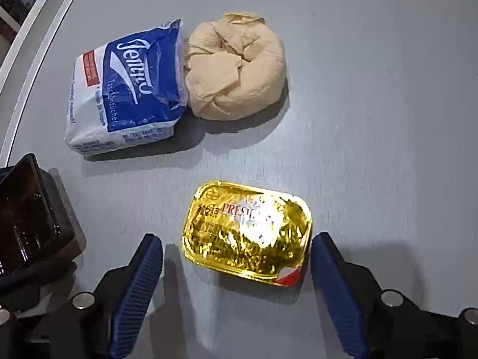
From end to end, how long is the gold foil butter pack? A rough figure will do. About 49mm
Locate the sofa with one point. No sofa visible
